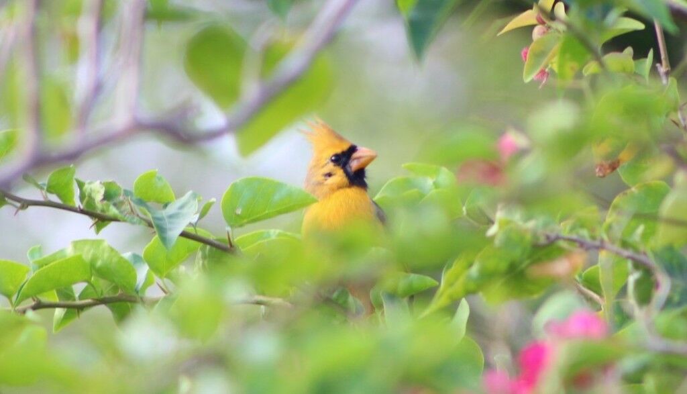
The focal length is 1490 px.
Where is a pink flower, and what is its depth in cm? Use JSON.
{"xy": [579, 327], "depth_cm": 96.7}
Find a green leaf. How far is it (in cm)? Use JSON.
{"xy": [286, 100], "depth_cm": 101.9}
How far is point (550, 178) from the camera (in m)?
0.963
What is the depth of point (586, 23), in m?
1.099
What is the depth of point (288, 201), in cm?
125.0
